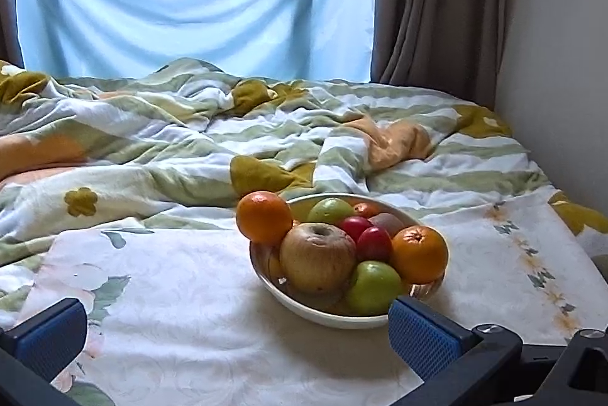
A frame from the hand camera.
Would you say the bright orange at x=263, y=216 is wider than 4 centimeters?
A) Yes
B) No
A)
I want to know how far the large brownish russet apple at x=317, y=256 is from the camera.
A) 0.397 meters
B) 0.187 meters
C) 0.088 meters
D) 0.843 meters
A)
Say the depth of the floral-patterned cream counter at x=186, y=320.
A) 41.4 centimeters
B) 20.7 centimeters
A)
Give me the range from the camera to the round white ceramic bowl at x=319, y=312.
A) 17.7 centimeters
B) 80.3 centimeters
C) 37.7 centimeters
C)
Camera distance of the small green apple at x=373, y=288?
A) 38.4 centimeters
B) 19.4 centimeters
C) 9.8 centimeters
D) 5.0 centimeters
A)
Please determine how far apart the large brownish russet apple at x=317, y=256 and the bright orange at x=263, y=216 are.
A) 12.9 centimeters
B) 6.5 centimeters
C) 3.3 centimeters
B)
